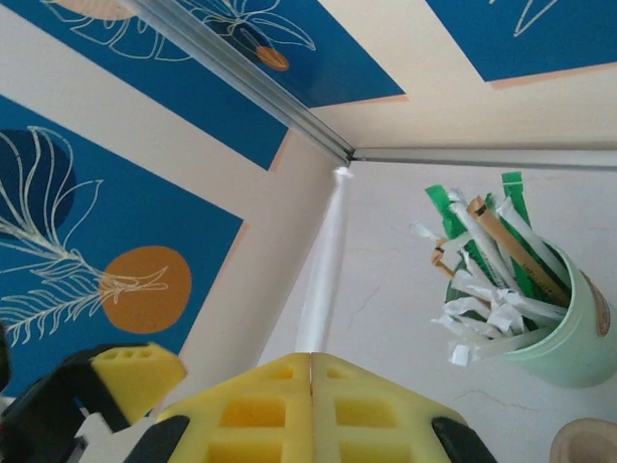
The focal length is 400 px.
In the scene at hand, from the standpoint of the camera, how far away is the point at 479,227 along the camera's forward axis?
0.31m

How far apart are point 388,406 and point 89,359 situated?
0.27m

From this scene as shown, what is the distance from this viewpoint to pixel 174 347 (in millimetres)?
738

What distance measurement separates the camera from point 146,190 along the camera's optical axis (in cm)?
66.3

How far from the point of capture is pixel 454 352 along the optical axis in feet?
0.89

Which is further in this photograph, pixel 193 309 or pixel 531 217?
pixel 193 309

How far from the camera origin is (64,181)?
59.5 cm

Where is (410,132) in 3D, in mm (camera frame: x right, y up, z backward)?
(173, 169, -673)

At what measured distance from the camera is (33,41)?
547 millimetres

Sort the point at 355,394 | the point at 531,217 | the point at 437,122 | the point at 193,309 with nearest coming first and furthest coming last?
the point at 355,394 < the point at 531,217 < the point at 437,122 < the point at 193,309

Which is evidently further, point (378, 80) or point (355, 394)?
point (378, 80)

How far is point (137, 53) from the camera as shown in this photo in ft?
2.04

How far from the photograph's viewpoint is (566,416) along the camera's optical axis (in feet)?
1.28

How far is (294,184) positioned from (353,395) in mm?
769

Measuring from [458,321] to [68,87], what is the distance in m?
0.62

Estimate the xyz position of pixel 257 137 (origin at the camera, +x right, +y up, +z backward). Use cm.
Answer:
(-9.9, 18.2, -76.3)

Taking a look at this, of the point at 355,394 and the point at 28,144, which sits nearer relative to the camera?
the point at 355,394

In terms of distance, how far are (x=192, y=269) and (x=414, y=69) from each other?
50.1 cm

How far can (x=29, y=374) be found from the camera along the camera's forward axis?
24.11 inches

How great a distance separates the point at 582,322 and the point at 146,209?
617mm

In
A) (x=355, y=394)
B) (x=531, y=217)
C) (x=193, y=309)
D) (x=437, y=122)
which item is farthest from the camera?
(x=193, y=309)

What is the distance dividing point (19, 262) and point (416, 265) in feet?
1.94

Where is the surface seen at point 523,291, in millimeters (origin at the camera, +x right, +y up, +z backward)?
(186, -52, -340)
